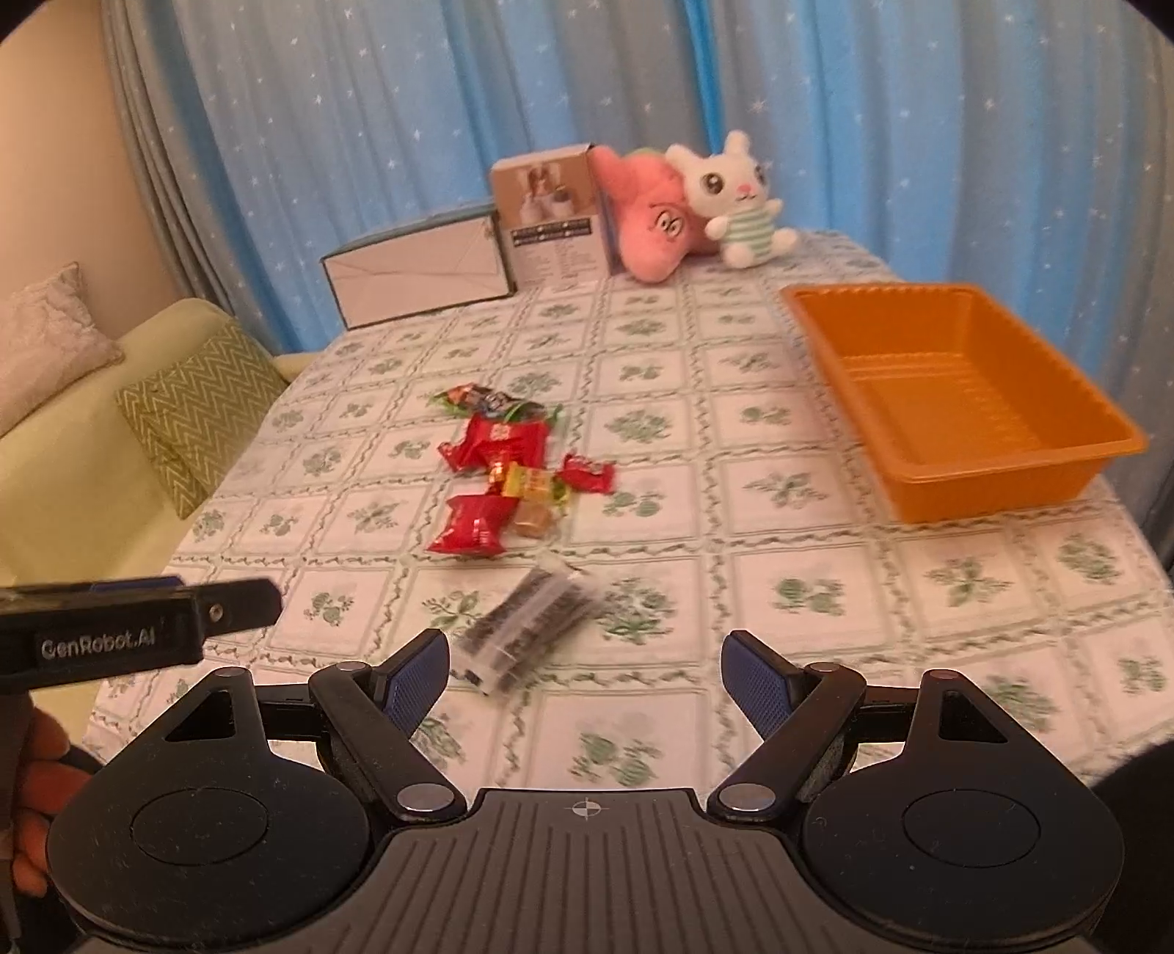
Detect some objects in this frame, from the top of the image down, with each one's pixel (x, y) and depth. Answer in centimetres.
1. white plush toy: [728, 188]; 58.1 cm
2. brown cardboard box: [549, 204]; 64.0 cm
3. pink plush toy: [655, 224]; 64.0 cm
4. white box: [456, 257]; 67.7 cm
5. green candy packet: [468, 400]; 47.4 cm
6. orange plastic tray: [959, 408]; 36.9 cm
7. green patterned pillow: [194, 417]; 105.6 cm
8. red candy wrapper: [486, 443]; 40.1 cm
9. red candy wrapper: [580, 473]; 37.1 cm
10. yellow candy: [523, 483]; 37.2 cm
11. brown candy: [533, 519]; 35.4 cm
12. red candy wrapper: [475, 523]; 33.5 cm
13. clear plastic snack packet: [493, 653]; 26.7 cm

